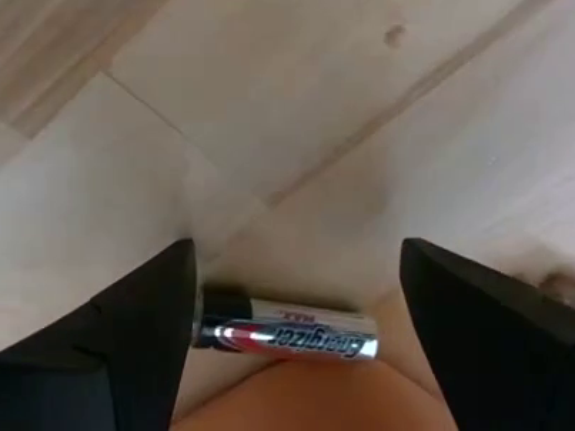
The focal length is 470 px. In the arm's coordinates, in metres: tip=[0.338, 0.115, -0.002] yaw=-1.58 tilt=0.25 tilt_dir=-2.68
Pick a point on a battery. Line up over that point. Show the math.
Battery: pixel (244, 324)
Spot straight below the gripper: (292, 245)
Offset right in the picture ≈ -0.013 m
Offset up in the picture ≈ -0.016 m
Picture right, in the arm's axes = (cos(yaw), sin(yaw)) = (cos(-1.58), sin(-1.58)) = (-0.009, -1.000)
Picture up, in the arm's axes = (-sin(yaw), cos(yaw)) = (1.000, -0.009)
Move = offset right * picture right + offset up * picture up = -0.013 * (-0.009, -1.000) + (-0.016) * (1.000, -0.009) = (-0.016, 0.013) m
Target = tip + move = (0.338, 0.115) + (-0.016, 0.013) = (0.322, 0.128) m
Distance to move = sqrt((-0.016)^2 + 0.013^2) = 0.021 m
Lined up before moving (within 0.02 m)? 0.021 >= 0.02, so no
